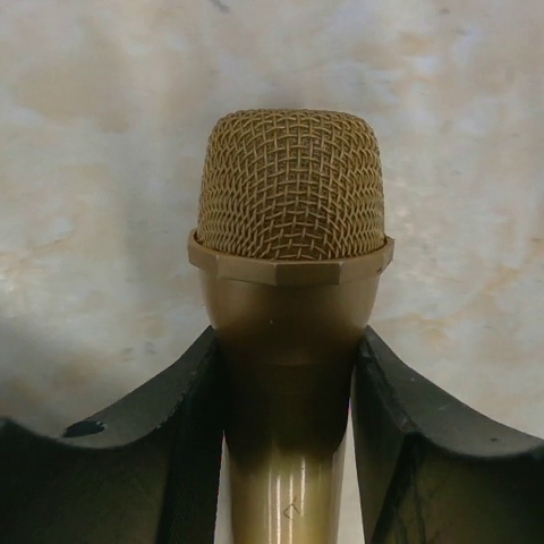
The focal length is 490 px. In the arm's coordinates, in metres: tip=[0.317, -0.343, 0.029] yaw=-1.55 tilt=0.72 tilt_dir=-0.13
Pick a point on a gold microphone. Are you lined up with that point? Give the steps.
Gold microphone: at (291, 246)
Where the gripper would land if it went straight down: (291, 335)
Gap right in the image ≈ -0.005 m
Gap up in the image ≈ 0.032 m
Image right, in the arm's axes = (cos(yaw), sin(yaw)) = (cos(-1.55), sin(-1.55)) = (0.021, -1.000)
Image up, in the arm's axes = (-sin(yaw), cos(yaw)) = (1.000, 0.021)
Move = gap right × image right + gap up × image up = -0.005 × (0.021, -1.000) + 0.032 × (1.000, 0.021) = (0.032, 0.006) m
Target = tip + move = (0.317, -0.343) + (0.032, 0.006) = (0.349, -0.337) m
Length of the move = √(0.032² + 0.006²) = 0.033 m
Lined up (within 0.02 m)? 0.033 ≥ 0.02, so no
